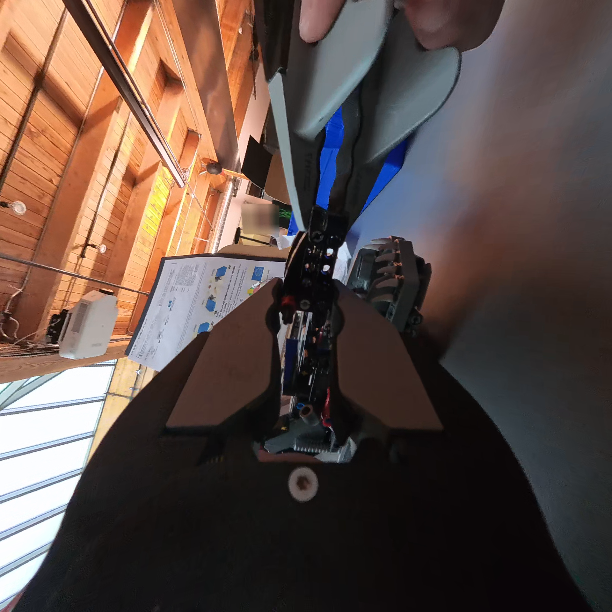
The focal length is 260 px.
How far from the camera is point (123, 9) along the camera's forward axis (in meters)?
3.246

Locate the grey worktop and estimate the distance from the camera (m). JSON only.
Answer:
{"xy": [529, 298], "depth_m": 0.103}

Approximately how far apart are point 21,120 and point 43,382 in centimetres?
415.4

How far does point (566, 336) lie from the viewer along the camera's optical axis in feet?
0.285

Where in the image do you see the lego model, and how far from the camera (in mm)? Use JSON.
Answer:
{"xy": [313, 278], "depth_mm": 123}

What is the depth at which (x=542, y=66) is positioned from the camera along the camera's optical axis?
0.409 feet

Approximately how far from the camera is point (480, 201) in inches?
5.69

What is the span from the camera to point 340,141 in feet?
0.835

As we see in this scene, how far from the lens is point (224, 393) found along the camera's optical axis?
72mm

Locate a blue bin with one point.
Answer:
(331,149)

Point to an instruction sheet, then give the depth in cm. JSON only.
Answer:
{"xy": [198, 304], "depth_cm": 58.6}

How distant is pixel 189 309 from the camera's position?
59.4 cm

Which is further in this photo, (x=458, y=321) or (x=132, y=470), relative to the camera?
(x=458, y=321)

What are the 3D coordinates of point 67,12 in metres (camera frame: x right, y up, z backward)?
(-2.413, 2.968, -2.597)

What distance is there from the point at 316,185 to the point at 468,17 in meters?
0.077

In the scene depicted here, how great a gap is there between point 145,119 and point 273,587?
4.851 metres

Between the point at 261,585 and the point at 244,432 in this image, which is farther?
the point at 244,432

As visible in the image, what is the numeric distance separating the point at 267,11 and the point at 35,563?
808.3 cm

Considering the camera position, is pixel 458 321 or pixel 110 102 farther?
pixel 110 102

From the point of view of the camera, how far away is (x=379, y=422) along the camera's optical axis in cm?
6.5

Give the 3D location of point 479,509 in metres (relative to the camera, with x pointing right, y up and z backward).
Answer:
(0.034, -0.039, -0.050)
